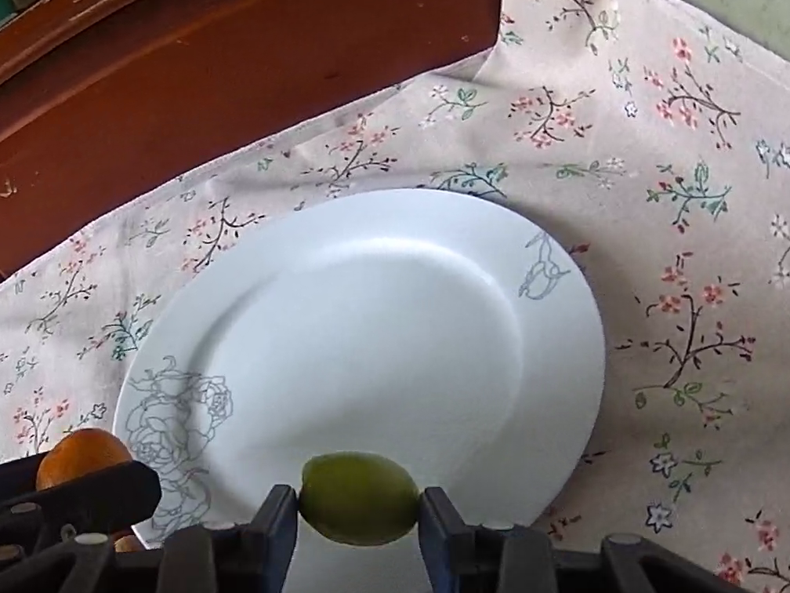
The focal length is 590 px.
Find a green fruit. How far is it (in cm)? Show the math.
Location: (360, 499)
Endpoints: (354, 544), (363, 454)
Size in pixels = sqrt((363 - 354)^2 + (544 - 454)^2) = 90 px
Actual size ≈ 2.3 cm
Distance from the camera = focal length * actual size / size in pixels = 590 * 2.3 / 90 = 15.1 cm
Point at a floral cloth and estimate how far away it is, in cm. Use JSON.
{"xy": [786, 279], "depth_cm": 18.7}
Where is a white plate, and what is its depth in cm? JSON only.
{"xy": [425, 329], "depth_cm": 23.8}
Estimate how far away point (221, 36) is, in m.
0.295
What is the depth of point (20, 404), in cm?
31.3
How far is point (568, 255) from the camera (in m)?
0.240
